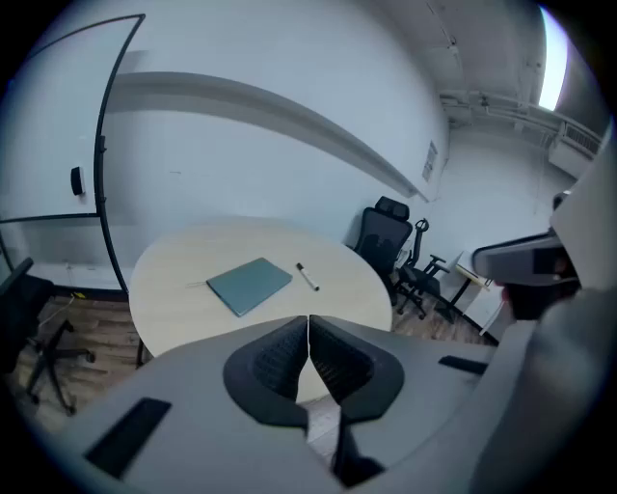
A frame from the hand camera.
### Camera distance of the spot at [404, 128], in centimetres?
~113.8 cm

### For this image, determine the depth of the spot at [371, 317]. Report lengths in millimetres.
~440 mm

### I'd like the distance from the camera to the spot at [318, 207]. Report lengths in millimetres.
~1243 mm

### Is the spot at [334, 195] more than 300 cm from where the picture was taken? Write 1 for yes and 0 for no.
0

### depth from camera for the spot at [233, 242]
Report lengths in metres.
~0.678 m

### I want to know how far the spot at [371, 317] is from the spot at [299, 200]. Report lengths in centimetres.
~96.2 cm

